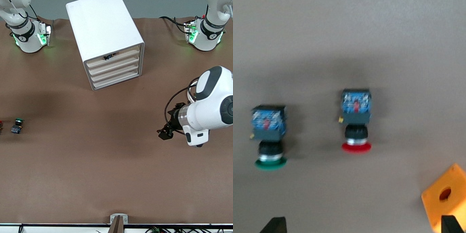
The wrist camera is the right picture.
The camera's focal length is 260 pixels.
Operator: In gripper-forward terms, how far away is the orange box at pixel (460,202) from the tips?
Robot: 142mm ahead.
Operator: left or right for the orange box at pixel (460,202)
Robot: Should be right.
